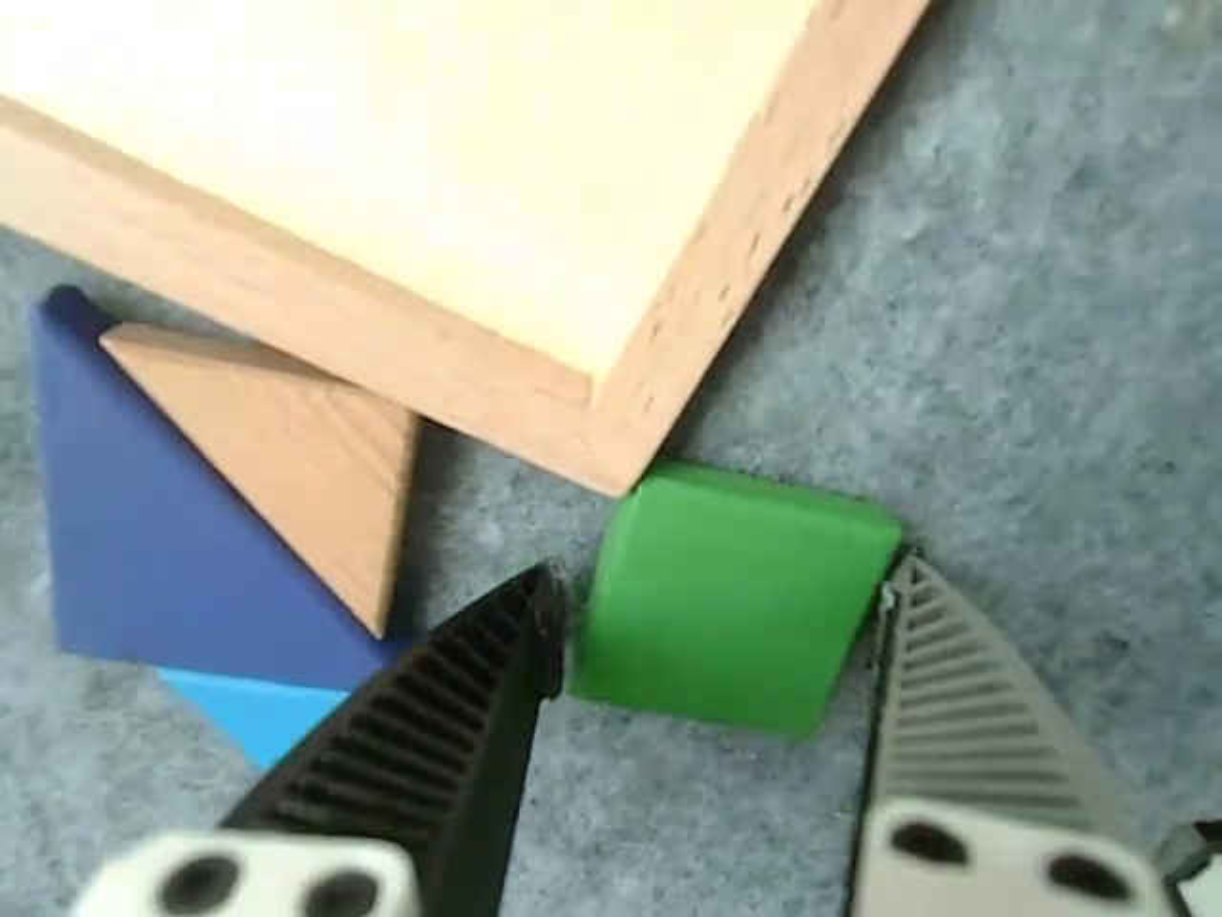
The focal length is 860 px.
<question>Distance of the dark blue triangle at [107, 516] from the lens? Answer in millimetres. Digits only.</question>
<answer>105</answer>
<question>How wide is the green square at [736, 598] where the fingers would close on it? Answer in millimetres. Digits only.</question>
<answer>35</answer>
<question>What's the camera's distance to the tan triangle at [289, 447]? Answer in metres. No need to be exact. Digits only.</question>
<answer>0.10</answer>
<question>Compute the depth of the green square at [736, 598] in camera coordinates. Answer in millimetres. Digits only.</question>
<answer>111</answer>
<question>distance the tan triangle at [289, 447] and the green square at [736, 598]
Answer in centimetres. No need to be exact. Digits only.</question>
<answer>6</answer>
